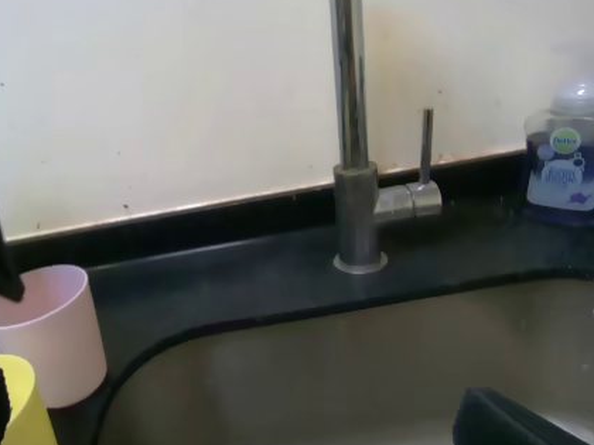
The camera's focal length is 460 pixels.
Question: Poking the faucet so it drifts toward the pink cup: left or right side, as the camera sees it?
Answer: right

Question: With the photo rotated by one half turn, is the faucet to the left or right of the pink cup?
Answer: left

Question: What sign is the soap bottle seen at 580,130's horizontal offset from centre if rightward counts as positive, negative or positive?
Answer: positive

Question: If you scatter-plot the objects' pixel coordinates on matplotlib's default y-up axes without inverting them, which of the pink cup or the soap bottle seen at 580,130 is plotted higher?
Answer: the pink cup

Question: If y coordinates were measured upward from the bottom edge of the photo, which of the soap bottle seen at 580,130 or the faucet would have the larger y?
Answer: the soap bottle

